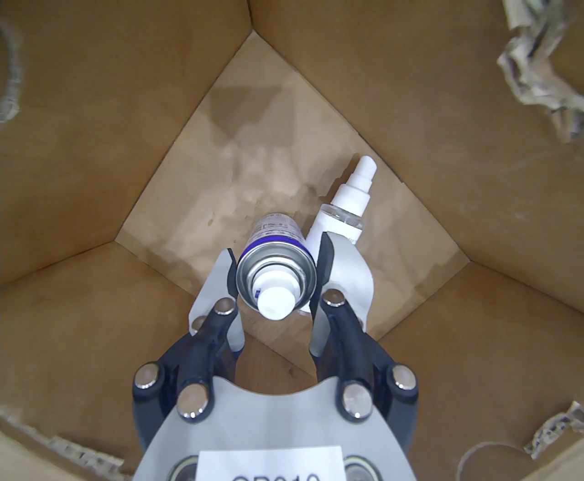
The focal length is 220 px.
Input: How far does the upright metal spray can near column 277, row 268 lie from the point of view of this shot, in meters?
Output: 0.098 meters.
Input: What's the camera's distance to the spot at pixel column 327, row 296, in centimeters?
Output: 8.7 centimeters.
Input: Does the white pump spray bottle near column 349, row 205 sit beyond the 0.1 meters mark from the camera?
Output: Yes.
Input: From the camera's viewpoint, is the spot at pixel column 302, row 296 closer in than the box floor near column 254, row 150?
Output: Yes.
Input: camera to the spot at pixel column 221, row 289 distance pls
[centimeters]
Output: 9.7 centimeters.
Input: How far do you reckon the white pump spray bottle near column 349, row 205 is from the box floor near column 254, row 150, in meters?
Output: 0.097 meters.
